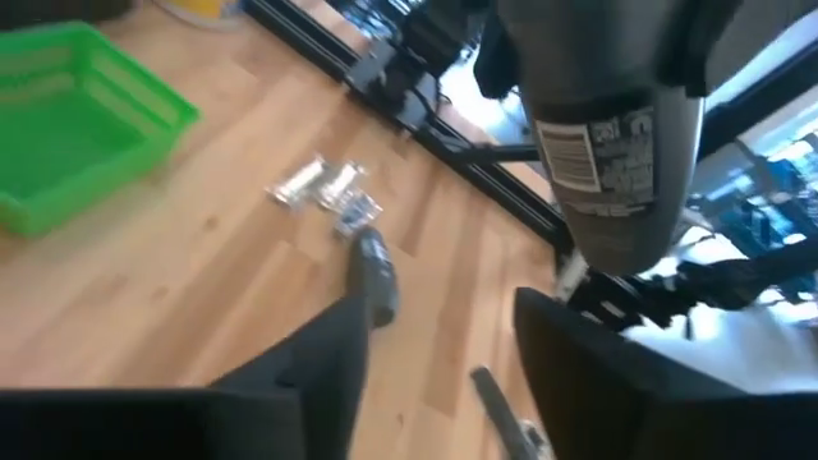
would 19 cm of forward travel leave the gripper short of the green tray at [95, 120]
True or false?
True.
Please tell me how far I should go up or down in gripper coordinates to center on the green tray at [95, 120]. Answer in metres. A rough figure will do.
0.03 m up.
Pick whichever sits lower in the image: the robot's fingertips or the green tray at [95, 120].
The robot's fingertips.
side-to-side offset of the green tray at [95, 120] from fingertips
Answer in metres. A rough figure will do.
0.27 m to the left.
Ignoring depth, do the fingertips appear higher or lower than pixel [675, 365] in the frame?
Higher.
